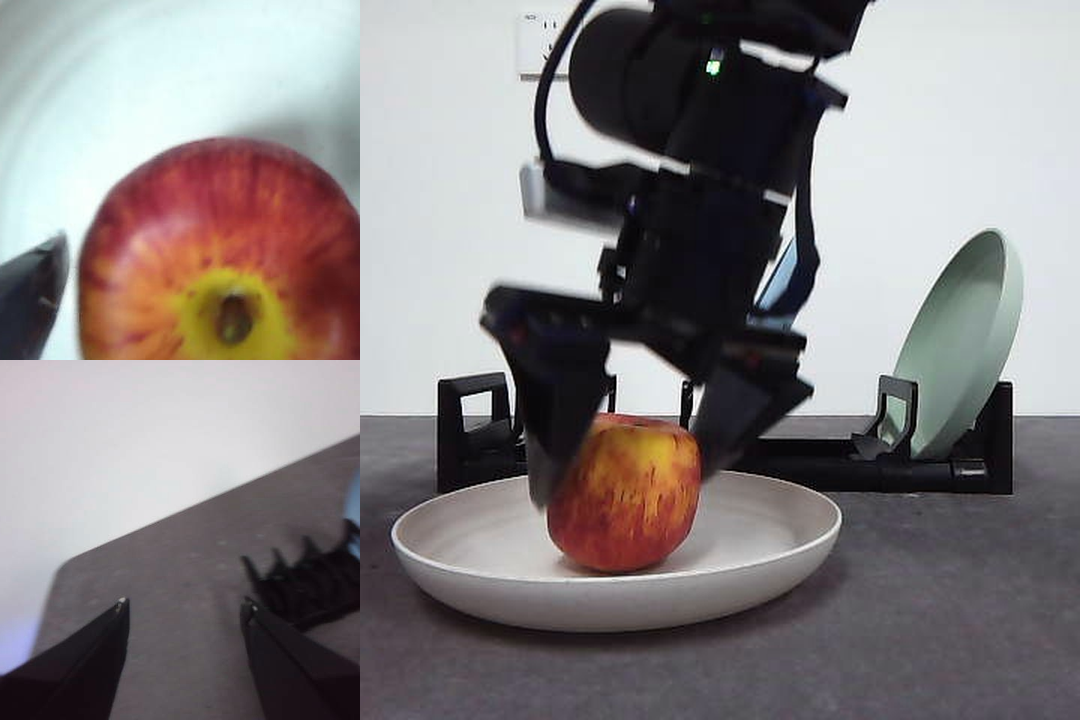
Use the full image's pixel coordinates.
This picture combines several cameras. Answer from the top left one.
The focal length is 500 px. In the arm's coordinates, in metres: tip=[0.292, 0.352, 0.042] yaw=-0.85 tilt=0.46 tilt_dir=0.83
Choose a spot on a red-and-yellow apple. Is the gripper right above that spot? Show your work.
Red-and-yellow apple: pixel (228, 275)
Where the gripper would land: (225, 247)
Error right in the picture: about 0.003 m
Error up in the picture: about -0.001 m
Picture right, in the arm's axes = (cos(yaw), sin(yaw)) = (cos(-0.85), sin(-0.85)) = (0.660, -0.751)
Picture up, in the arm's axes = (-sin(yaw), cos(yaw)) = (0.751, 0.660)
Move = error right * picture right + error up * picture up = 0.003 * (0.660, -0.751) + (-0.001) * (0.751, 0.660) = (0.001, -0.003) m
Target = tip + move = (0.292, 0.352) + (0.001, -0.003) = (0.293, 0.349) m
Length of the move = sqrt(0.001^2 + (-0.003)^2) = 0.003 m
Lined up (within 0.02 m)? 0.003 < 0.02, so yes
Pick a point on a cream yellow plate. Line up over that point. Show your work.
Cream yellow plate: pixel (196, 19)
Where the gripper would land: (225, 247)
Error right in the picture: about -0.010 m
Error up in the picture: about 0.066 m
Picture right, in the arm's axes = (cos(yaw), sin(yaw)) = (cos(-0.85), sin(-0.85)) = (0.660, -0.751)
Picture up, in the arm's axes = (-sin(yaw), cos(yaw)) = (0.751, 0.660)
Move = error right * picture right + error up * picture up = -0.010 * (0.660, -0.751) + 0.066 * (0.751, 0.660) = (0.043, 0.051) m
Target = tip + move = (0.292, 0.352) + (0.043, 0.051) = (0.335, 0.403) m
Length of the move = sqrt(0.043^2 + 0.051^2) = 0.067 m
Lined up before moving (within 0.02 m)? 0.067 >= 0.02, so no
